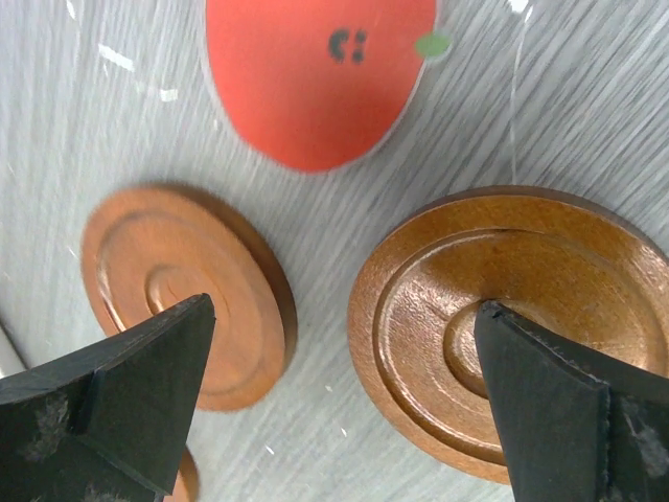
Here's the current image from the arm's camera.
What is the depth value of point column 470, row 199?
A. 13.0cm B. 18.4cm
A. 13.0cm
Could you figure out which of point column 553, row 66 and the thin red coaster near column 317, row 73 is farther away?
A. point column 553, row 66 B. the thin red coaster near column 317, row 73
B. the thin red coaster near column 317, row 73
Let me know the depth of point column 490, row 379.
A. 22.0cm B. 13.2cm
B. 13.2cm
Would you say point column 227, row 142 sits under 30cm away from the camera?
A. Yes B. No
A. Yes
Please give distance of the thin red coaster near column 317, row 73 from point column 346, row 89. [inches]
0.4in
